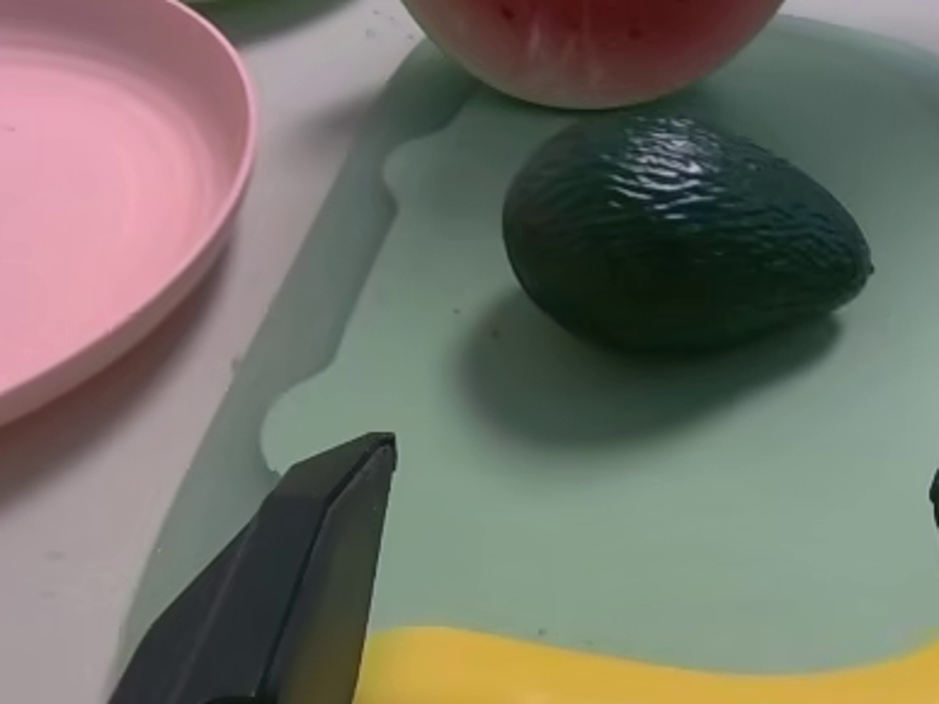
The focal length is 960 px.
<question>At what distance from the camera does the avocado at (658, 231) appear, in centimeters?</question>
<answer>approximately 21.8 centimeters</answer>
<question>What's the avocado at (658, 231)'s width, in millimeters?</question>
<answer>approximately 56 millimeters</answer>
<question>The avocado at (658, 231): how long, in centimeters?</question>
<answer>approximately 9.4 centimeters</answer>
